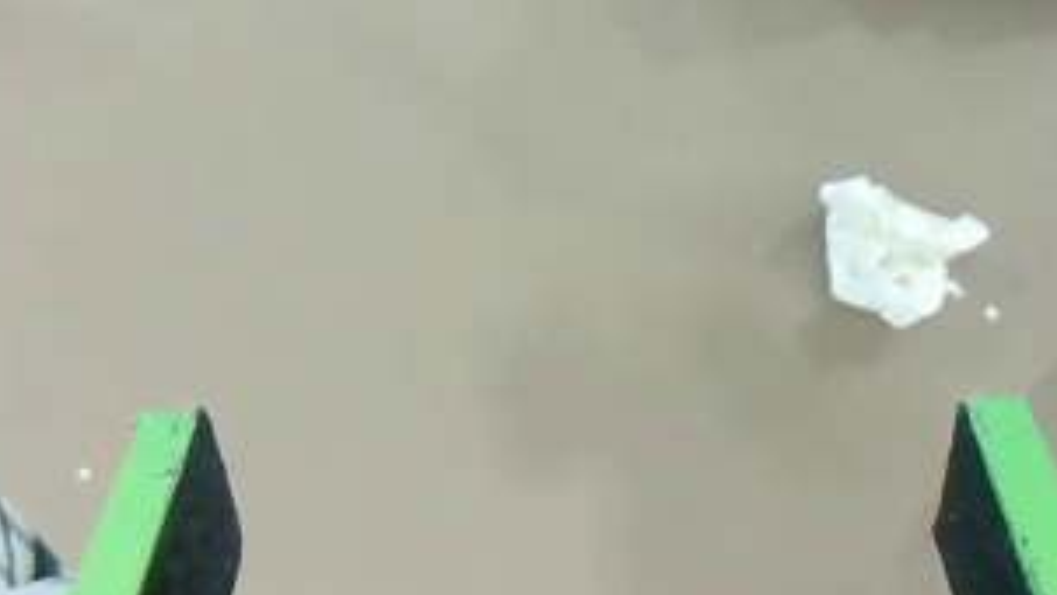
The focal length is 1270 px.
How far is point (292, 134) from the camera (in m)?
0.57
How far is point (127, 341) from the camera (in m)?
0.55
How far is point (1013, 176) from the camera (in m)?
0.55
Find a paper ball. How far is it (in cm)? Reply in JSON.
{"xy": [897, 250], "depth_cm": 52.8}
